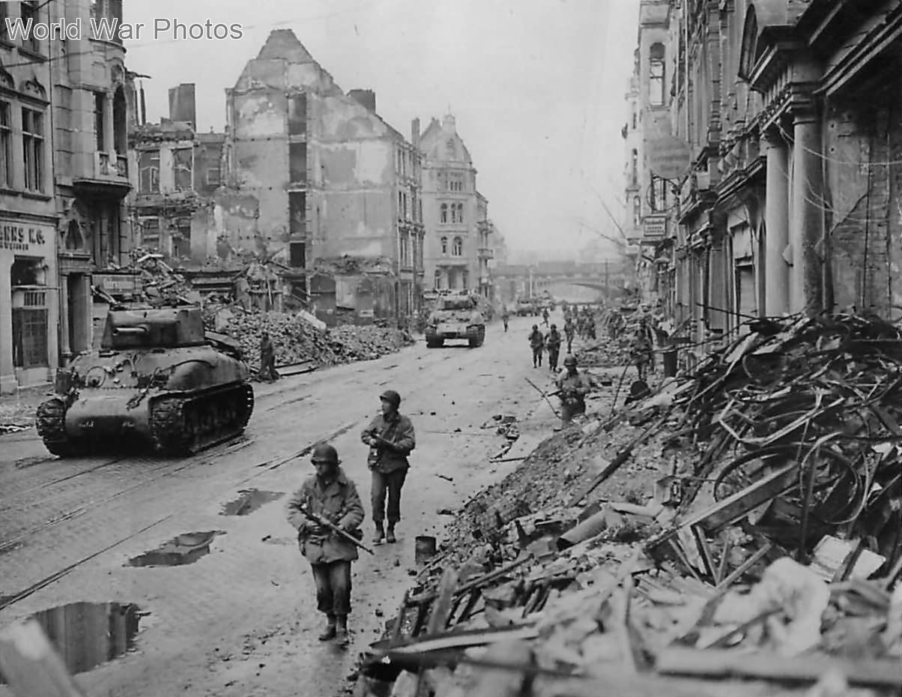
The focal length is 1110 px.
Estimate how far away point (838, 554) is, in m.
5.395
